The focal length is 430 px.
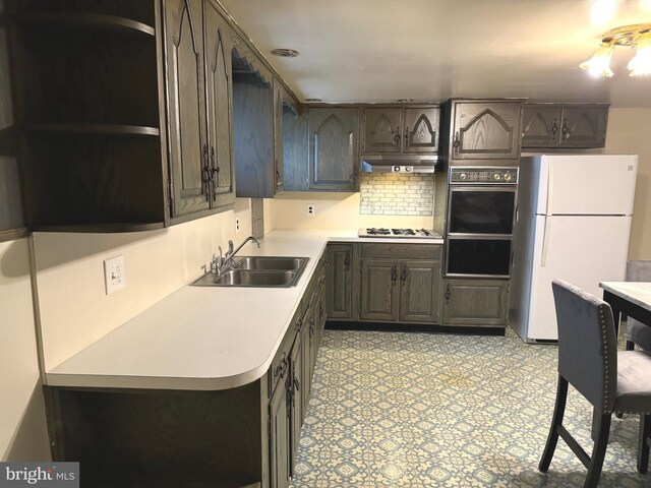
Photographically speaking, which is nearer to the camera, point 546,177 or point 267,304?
point 267,304

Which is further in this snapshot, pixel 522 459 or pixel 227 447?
pixel 522 459

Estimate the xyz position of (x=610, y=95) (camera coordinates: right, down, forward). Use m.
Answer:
(2.32, -1.21, 3.48)

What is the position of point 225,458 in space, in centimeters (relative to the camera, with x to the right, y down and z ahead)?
(-33, 70, 140)

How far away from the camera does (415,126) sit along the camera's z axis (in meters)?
4.02

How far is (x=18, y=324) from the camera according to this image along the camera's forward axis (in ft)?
3.69

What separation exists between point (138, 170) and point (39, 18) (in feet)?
1.43

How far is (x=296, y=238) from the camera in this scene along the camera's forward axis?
12.7ft

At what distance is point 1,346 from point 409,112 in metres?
3.65

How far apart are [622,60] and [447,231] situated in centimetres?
184

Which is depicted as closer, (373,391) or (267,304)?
(267,304)

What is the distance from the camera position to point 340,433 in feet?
8.09

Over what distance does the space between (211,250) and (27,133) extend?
1.48 m

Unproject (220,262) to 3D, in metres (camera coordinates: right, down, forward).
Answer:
(-0.64, 0.11, 2.61)

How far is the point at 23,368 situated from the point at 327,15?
169 centimetres

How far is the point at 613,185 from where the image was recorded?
3596 mm

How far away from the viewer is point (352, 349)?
12.2ft

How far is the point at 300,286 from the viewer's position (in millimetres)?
2213

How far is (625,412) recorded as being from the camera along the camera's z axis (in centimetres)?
185

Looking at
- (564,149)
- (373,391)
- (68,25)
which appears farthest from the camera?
(564,149)

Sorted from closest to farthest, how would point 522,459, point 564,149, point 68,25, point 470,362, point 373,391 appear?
point 68,25 → point 522,459 → point 373,391 → point 470,362 → point 564,149

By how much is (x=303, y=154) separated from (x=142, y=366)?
3.13 metres

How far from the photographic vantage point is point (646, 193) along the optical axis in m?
4.25
